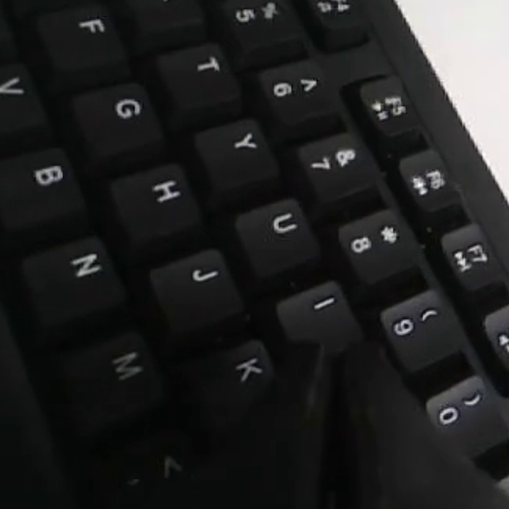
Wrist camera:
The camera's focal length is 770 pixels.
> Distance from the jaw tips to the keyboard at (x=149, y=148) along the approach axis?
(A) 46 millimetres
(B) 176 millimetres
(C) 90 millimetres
(A) 46 millimetres
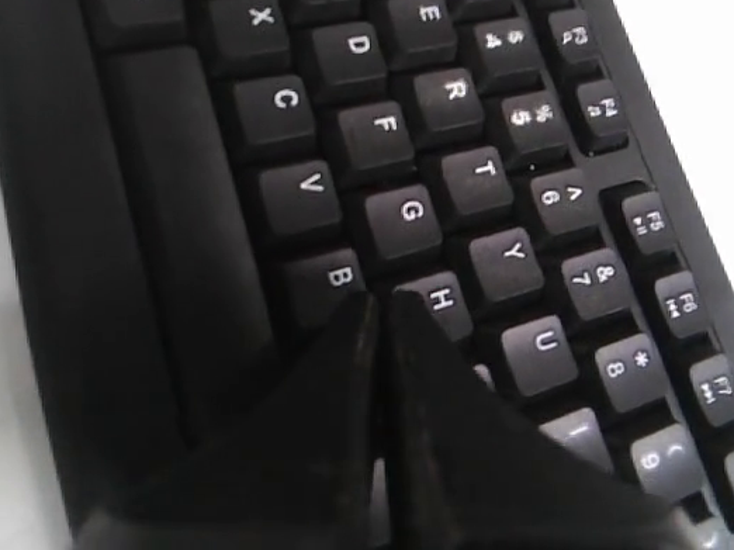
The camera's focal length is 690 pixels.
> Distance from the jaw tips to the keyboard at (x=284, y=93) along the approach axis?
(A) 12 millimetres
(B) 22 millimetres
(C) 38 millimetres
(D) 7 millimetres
(C) 38 millimetres
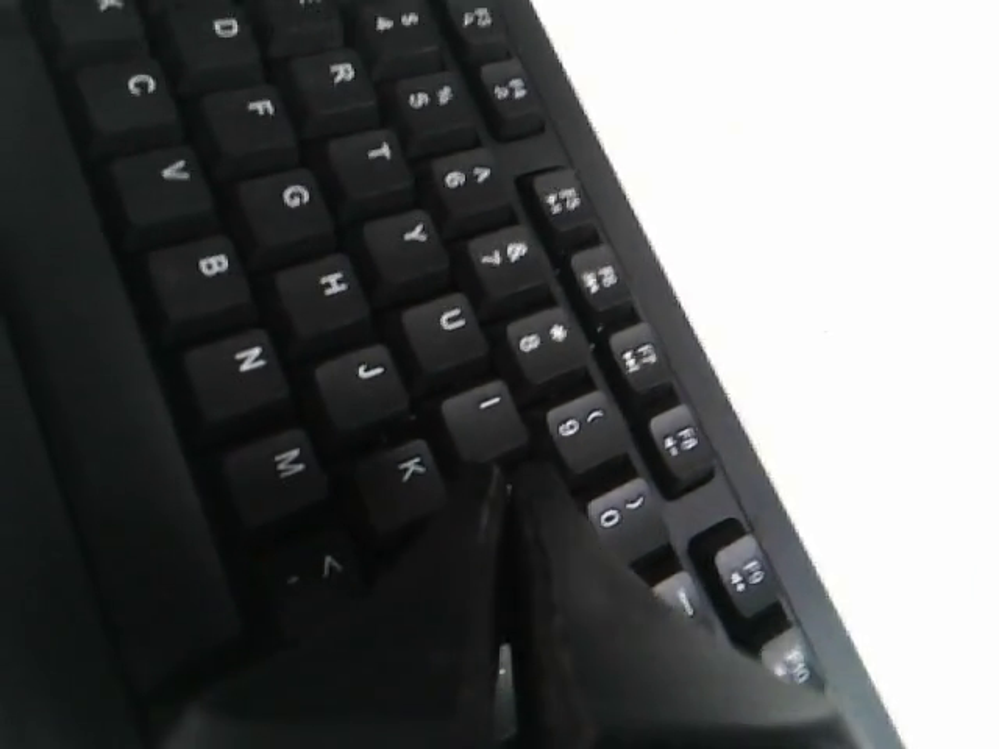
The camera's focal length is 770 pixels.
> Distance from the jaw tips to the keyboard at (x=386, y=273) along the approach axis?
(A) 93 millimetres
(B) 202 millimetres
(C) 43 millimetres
(C) 43 millimetres
